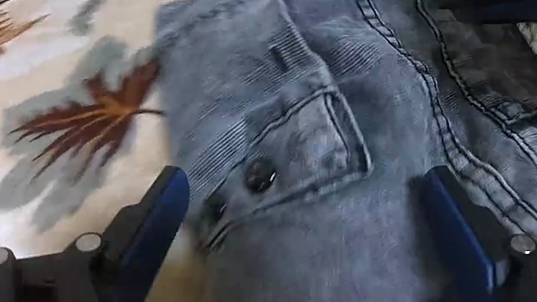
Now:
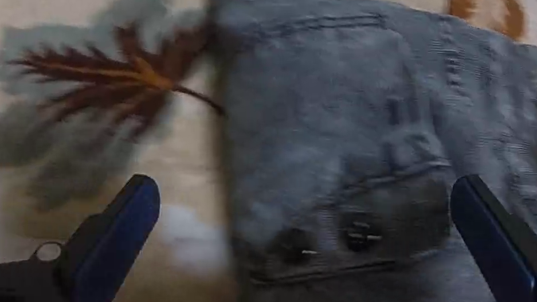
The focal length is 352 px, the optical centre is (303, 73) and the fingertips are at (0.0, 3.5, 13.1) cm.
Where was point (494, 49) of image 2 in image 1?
out of view
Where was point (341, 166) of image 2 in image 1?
[246, 123]
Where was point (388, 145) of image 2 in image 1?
[282, 91]
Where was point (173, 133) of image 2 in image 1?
[137, 147]
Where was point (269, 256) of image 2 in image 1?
[201, 224]
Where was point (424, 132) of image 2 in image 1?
[316, 69]
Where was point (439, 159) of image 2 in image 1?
[327, 87]
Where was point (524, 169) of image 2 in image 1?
[479, 79]
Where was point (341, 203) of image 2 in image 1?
[248, 156]
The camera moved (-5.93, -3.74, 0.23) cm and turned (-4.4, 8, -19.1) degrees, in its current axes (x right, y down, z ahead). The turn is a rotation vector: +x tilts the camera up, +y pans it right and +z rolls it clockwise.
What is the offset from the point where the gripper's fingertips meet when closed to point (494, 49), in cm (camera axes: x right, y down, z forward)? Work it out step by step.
Match in image 1: out of view, so can't triangulate
Depth by eye ≈ 20.1 cm
Right of the camera ≈ 12.3 cm
Down from the camera ≈ -1.6 cm
From the fingertips = (right, down, depth) - fingertips = (12.3, -1.6, 20.1) - (0.0, 3.5, 13.1) = (12.3, -5.1, 7.0) cm
Between the fingers? no
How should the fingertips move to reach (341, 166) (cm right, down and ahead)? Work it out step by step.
Match in image 1: (246, 123)
Lens distortion: small
Corrected for the turn = (246, 123) rotated by (4.4, -8, 19.1) degrees = (186, 67)
Disparity in x = 186 - 341 = -155 px
Pixels from centre = 186 - 303 = -117 px
Depth = (focal length × move right - pixels from centre × move ahead) / disparity = (352 × (-5.93) - (-117) × 0.23) / (-155) = (-2087.36 - (-26.91)) / (-155) = -2060.45 / (-155) = 13.3 cm
Right of the camera = (x - centre x) × depth / focal length = (341 - 303) × 13.3 / 352 = 1.4 cm
Down from the camera = (y - centre y) × depth / focal length = (166 - 73) × 13.3 / 352 = 3.5 cm
From the fingertips = (right, down, depth) - fingertips = (1.4, 3.5, 13.3) - (0.0, 3.5, 13.1) = (1.4, 0.0, 0.2) cm
Between the fingers? yes
